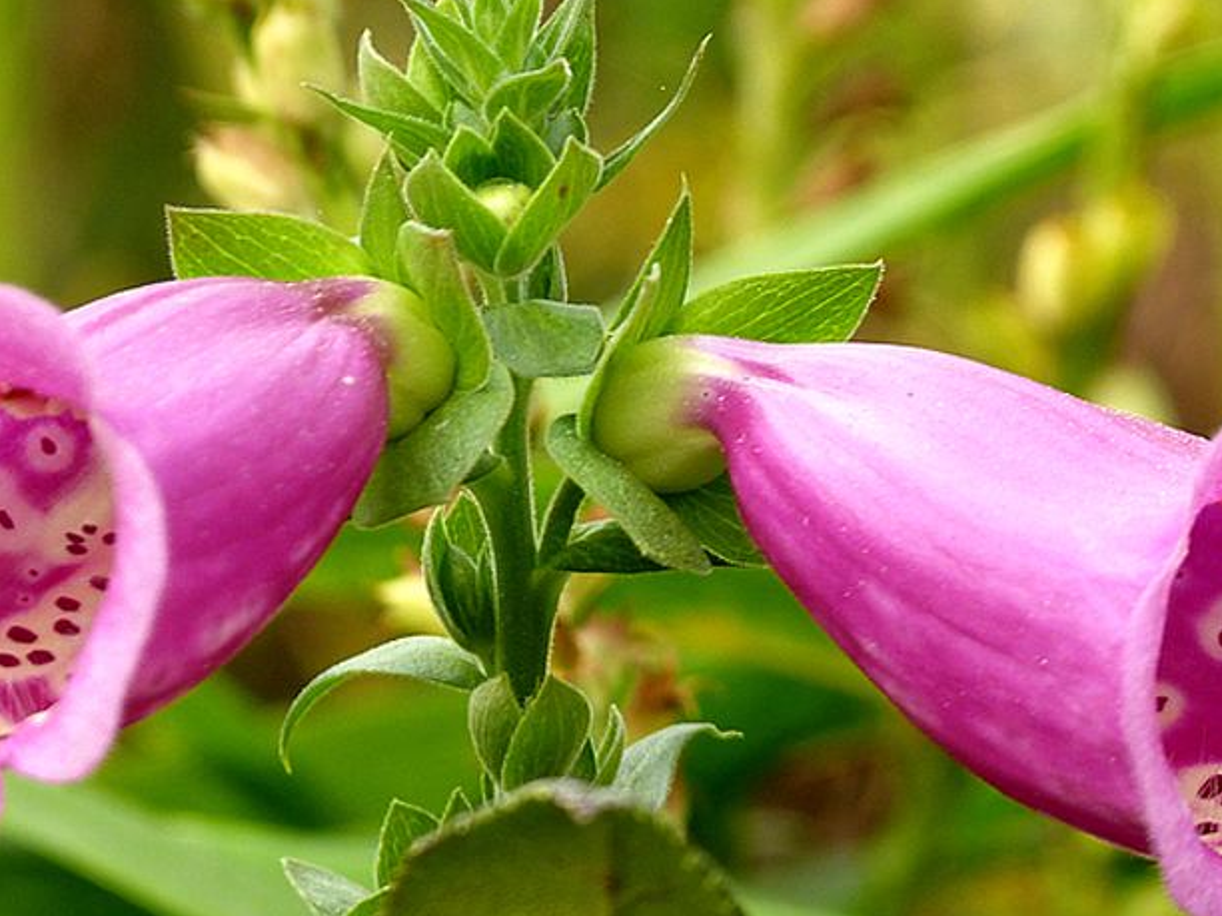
Let me know the depth of the green sepal at (647, 298).
a. 0.096 meters b. 0.177 meters
b

Estimate, in the real 3D scene, the distance from the green sepal at (647, 298) to pixel (1037, 434).
0.020 meters.

Estimate the distance between the camera and the flower tube at (1183, 631).
a. 0.262 meters b. 0.185 meters c. 0.131 meters d. 0.093 meters
b

Depth of pixel (1183, 693) from the viewer?
a. 0.293 meters b. 0.184 meters
b

i need the depth for pixel (1037, 434)
a. 0.672 meters b. 0.176 meters c. 0.343 meters
b

